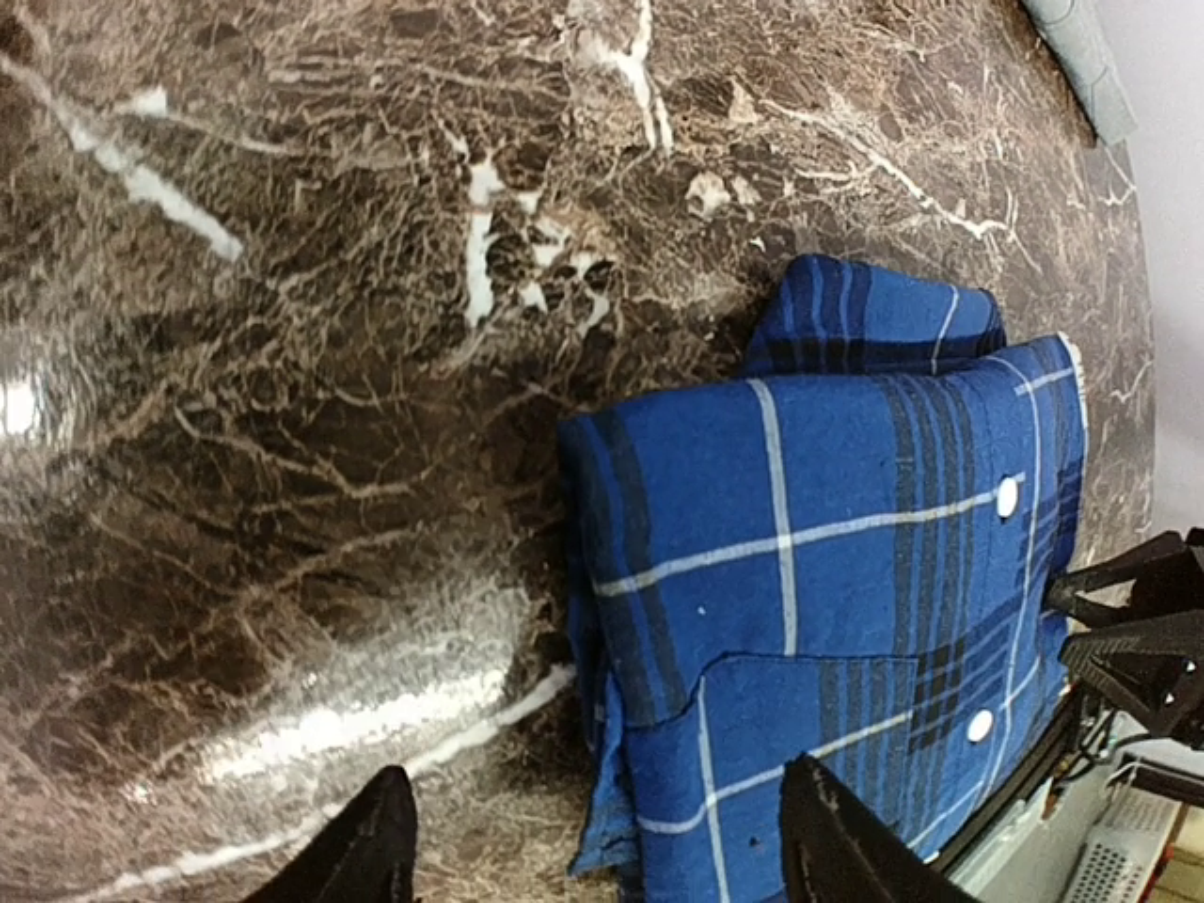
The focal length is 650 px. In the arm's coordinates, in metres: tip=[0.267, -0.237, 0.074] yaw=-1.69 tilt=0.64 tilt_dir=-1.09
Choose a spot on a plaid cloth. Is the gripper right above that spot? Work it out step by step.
Plaid cloth: pixel (800, 572)
Going straight down, the gripper lands at: (464, 670)
Gap right in the picture ≈ 0.074 m
Gap up in the picture ≈ 0.019 m
Picture right, in the arm's axes = (cos(yaw), sin(yaw)) = (cos(-1.69), sin(-1.69)) = (-0.119, -0.993)
Picture up, in the arm's axes = (-sin(yaw), cos(yaw)) = (0.993, -0.119)
Move = gap right × picture right + gap up × picture up = 0.074 × (-0.119, -0.993) + 0.019 × (0.993, -0.119) = (0.010, -0.076) m
New position = tip + move = (0.267, -0.237) + (0.010, -0.076) = (0.277, -0.313) m
Length of the move = √(0.010² + (-0.076)²) = 0.077 m
Lined up (within 0.02 m)? 0.077 ≥ 0.02, so no
